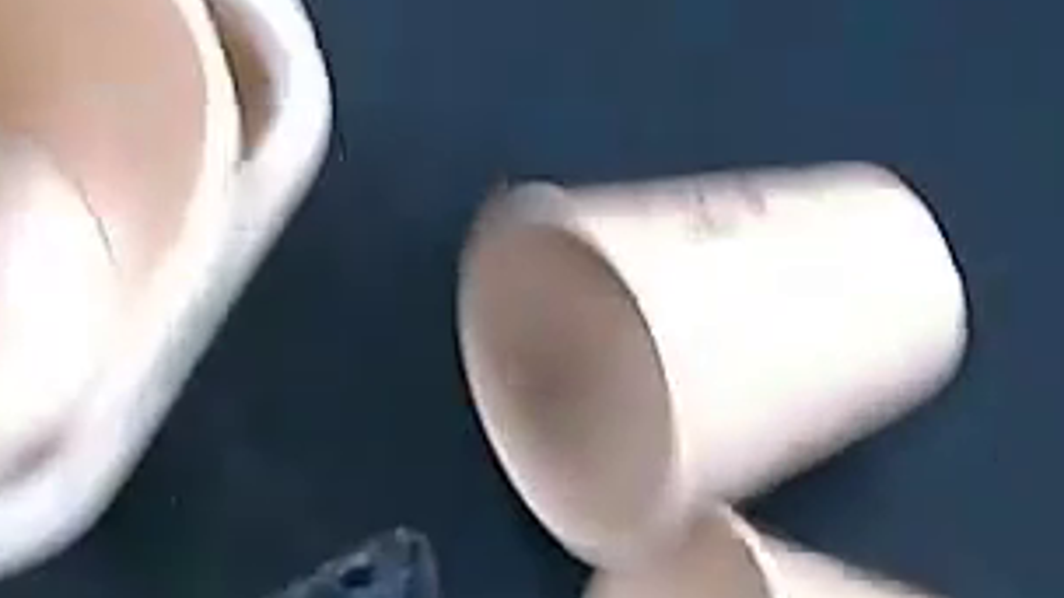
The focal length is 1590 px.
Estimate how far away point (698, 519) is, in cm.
33.0
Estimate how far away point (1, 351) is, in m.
0.31
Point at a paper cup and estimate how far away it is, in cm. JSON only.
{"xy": [677, 344], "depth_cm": 30.2}
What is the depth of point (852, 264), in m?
0.34
